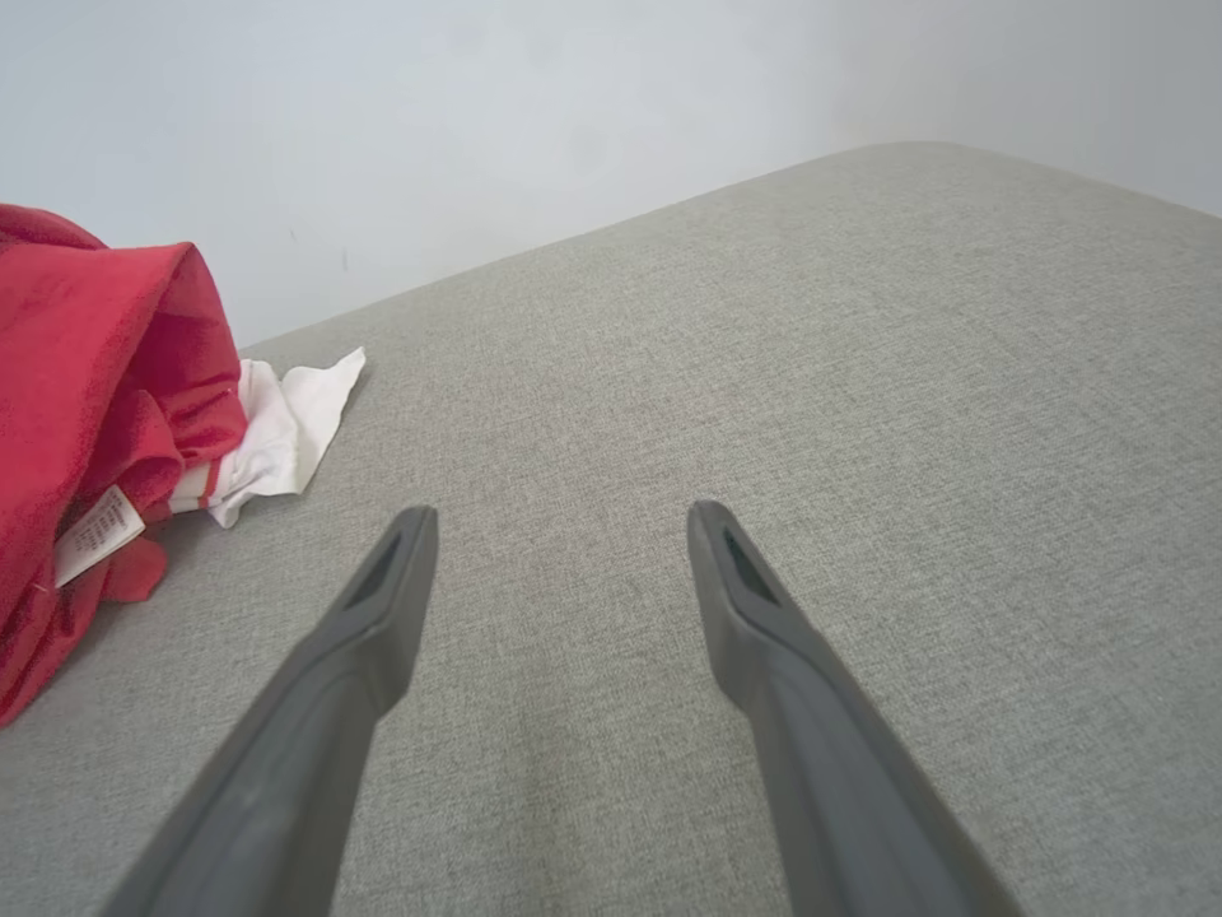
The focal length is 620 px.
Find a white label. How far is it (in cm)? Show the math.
Pixel: (101, 533)
Edge pixels: (55, 566), (131, 505)
Apparent size = sqrt((131 - 55)^2 + (566 - 505)^2) = 97 px
Real size ≈ 3.2 cm
Distance = focal length * real size / apparent size = 620 * 3.2 / 97 = 20.5 cm
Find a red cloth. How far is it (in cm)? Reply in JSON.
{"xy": [32, 345], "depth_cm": 19.5}
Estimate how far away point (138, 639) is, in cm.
21.3
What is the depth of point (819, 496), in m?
0.191
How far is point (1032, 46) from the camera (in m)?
0.556
